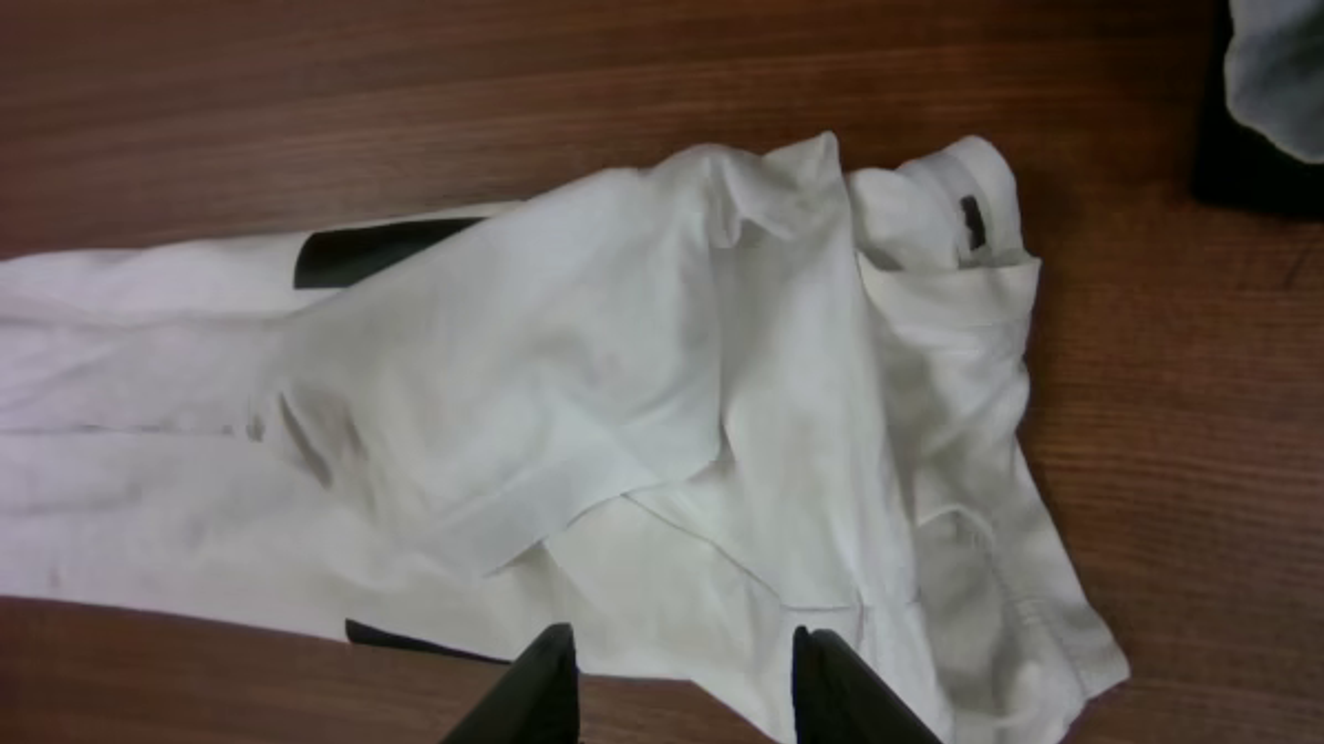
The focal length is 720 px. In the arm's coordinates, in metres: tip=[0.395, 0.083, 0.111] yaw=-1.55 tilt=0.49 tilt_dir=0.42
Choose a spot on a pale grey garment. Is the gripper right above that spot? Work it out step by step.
Pale grey garment: pixel (1320, 56)
Spot straight below the gripper: (778, 536)
Error right in the image ≈ 0.112 m
Error up in the image ≈ 0.106 m
Image right, in the arm's axes = (cos(yaw), sin(yaw)) = (cos(-1.55), sin(-1.55)) = (0.021, -1.000)
Image up, in the arm's axes = (-sin(yaw), cos(yaw)) = (1.000, 0.021)
Move = error right · image right + error up · image up = 0.112 · (0.021, -1.000) + 0.106 · (1.000, 0.021) = (0.108, -0.110) m
Goal = tip + move = (0.395, 0.083) + (0.108, -0.110) = (0.503, -0.027) m
Length of the move = √(0.108² + (-0.110)²) = 0.154 m
Lined up (within 0.02 m)? 0.154 ≥ 0.02, so no
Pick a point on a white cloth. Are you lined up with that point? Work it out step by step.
White cloth: pixel (636, 424)
Spot straight below the gripper: (778, 536)
Error right in the image ≈ -0.037 m
Error up in the image ≈ 0.030 m
Image right, in the arm's axes = (cos(yaw), sin(yaw)) = (cos(-1.55), sin(-1.55)) = (0.021, -1.000)
Image up, in the arm's axes = (-sin(yaw), cos(yaw)) = (1.000, 0.021)
Move = error right · image right + error up · image up = -0.037 · (0.021, -1.000) + 0.030 · (1.000, 0.021) = (0.029, 0.038) m
Goal = tip + move = (0.395, 0.083) + (0.029, 0.038) = (0.424, 0.121) m
Length of the move = √(0.029² + 0.038²) = 0.048 m
Lined up (within 0.02 m)? 0.048 ≥ 0.02, so no
